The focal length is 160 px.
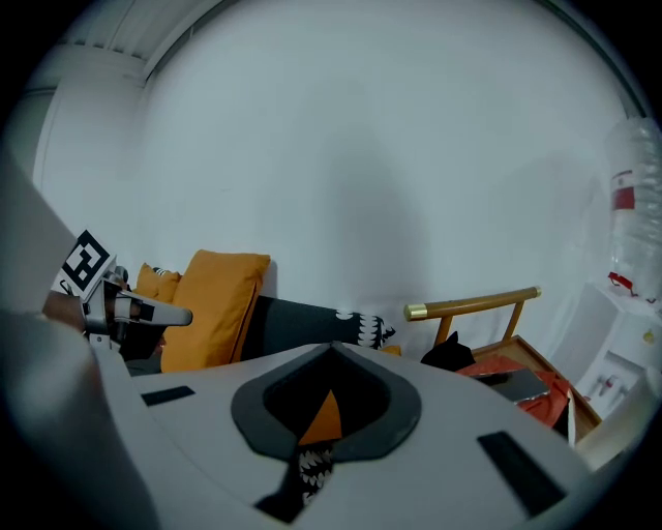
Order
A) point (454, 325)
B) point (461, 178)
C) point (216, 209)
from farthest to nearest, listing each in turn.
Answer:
point (216, 209)
point (454, 325)
point (461, 178)

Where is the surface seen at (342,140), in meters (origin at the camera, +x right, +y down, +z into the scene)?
(0.029, -0.317, 0.323)

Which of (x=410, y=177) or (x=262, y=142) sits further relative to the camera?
(x=262, y=142)

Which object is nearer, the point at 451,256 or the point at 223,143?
the point at 451,256

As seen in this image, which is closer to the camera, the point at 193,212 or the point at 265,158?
the point at 265,158

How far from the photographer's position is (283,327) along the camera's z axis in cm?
43.3

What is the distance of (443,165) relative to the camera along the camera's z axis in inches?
11.00

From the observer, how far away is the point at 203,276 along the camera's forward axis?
15.88 inches

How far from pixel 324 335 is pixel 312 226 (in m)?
0.294

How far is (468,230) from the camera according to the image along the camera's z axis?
11.90 inches

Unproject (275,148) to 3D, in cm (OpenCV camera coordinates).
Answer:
(-15.7, -34.0, 36.7)

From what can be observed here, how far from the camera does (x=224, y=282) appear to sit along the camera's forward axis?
1.236 ft

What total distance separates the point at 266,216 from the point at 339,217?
0.220 metres

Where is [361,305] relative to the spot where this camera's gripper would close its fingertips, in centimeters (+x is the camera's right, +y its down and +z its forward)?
(9.2, 5.2, 31.9)

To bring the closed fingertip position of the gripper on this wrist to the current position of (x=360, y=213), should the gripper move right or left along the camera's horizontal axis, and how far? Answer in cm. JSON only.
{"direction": "right", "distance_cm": 7.8}

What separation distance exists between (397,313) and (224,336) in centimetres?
45.7

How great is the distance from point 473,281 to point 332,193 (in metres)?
0.432

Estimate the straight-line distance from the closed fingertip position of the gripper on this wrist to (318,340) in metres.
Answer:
0.327

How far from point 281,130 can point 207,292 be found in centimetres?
50.4

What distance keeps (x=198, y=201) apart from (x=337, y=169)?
0.569 metres

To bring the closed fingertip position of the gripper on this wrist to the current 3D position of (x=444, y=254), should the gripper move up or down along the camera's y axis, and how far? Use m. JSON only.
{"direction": "up", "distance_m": 0.088}

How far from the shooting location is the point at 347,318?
1.329 ft

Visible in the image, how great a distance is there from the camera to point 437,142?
267 millimetres

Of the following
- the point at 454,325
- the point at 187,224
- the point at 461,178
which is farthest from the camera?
the point at 187,224

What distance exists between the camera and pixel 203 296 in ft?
1.209

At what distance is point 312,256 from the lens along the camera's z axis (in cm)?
42.5

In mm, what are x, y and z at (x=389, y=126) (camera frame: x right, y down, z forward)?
(140, -339, 286)
